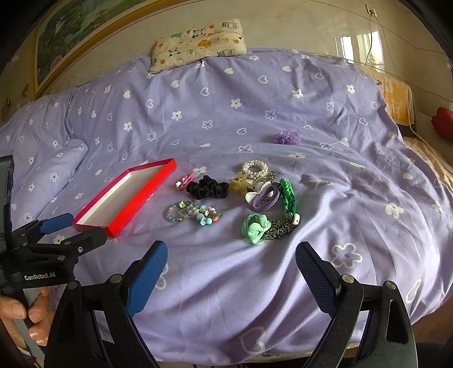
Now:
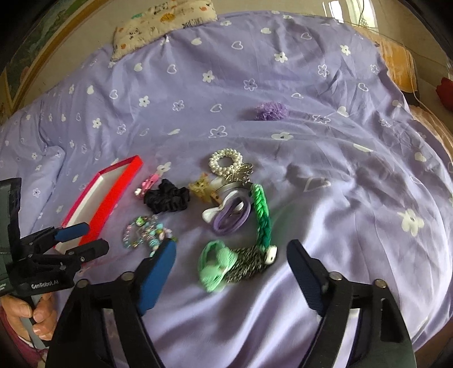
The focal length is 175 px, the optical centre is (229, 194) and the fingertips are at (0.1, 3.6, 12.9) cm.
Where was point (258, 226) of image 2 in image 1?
[286, 203]
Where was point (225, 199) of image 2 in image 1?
[262, 187]
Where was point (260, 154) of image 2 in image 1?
[281, 166]
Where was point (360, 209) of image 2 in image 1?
[354, 199]
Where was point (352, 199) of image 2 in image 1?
[348, 193]
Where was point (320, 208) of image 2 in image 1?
[326, 195]
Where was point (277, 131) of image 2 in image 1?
[293, 152]
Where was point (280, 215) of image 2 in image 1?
[298, 201]
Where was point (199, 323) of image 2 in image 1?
[245, 266]
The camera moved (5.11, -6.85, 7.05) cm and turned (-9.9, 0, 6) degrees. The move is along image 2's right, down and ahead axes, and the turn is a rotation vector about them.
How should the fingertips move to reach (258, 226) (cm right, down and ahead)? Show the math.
Match in image 1: (286, 203)
Lens distortion: small
Corrected for the turn = (286, 203) rotated by (9.9, 0, -6) degrees = (286, 167)
Disparity in y = 167 - 226 = -59 px
Pixels from centre = 167 - 194 = -27 px
Depth = (focal length * move down - pixels from centre * move ahead) / disparity = (175 * (-6.85) - (-27) * 7.05) / (-59) = (-1198.75 - (-190.35)) / (-59) = -1008.4 / (-59) = 17.1 cm
Right of the camera = (x - centre x) * depth / focal length = (258 - 229) * 17.1 / 175 = 2.8 cm
Down from the camera = (y - centre y) * depth / focal length = (226 - 194) * 17.1 / 175 = 3.1 cm
Offset = (right, down, depth) - fingertips = (2.8, 3.1, 17.1) - (0.1, 3.6, 12.9) = (2.7, -0.5, 4.2) cm
Would closing now pinch that exact spot? no
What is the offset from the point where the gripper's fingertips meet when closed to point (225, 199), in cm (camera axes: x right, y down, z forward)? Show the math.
Match in image 1: (262, 187)
Lens distortion: small
Corrected for the turn = (262, 187) rotated by (9.9, 0, -6) degrees = (260, 153)
Disparity in y = 153 - 199 = -46 px
Pixels from centre = 153 - 194 = -41 px
Depth = (focal length * move down - pixels from centre * move ahead) / disparity = (175 * (-6.85) - (-41) * 7.05) / (-46) = (-1198.75 - (-289.05)) / (-46) = -909.7 / (-46) = 19.8 cm
Right of the camera = (x - centre x) * depth / focal length = (225 - 229) * 19.8 / 175 = -0.5 cm
Down from the camera = (y - centre y) * depth / focal length = (199 - 194) * 19.8 / 175 = 0.6 cm
Offset = (right, down, depth) - fingertips = (-0.5, 0.6, 19.8) - (0.1, 3.6, 12.9) = (-0.6, -3.0, 6.9) cm
Would closing now pinch that exact spot? no
